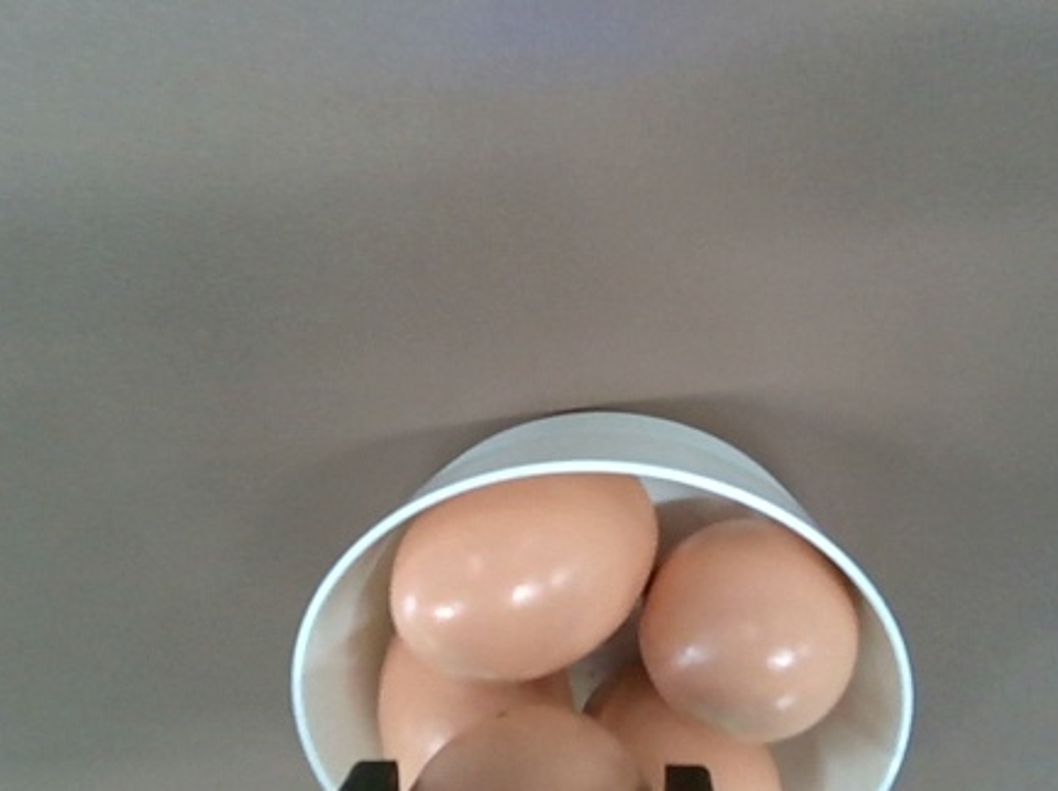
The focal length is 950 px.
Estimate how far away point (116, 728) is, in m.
0.252
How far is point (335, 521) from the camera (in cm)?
21.7
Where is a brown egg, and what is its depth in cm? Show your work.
Position in the image: (751, 616)
Edges: (653, 579), (850, 678)
Size in the image = sqrt((850 - 653)^2 + (678 - 579)^2) = 220 px
Real size: about 4.1 cm
Depth = focal length * real size / size in the image = 950 * 4.1 / 220 = 17.7 cm
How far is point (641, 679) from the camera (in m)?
0.204
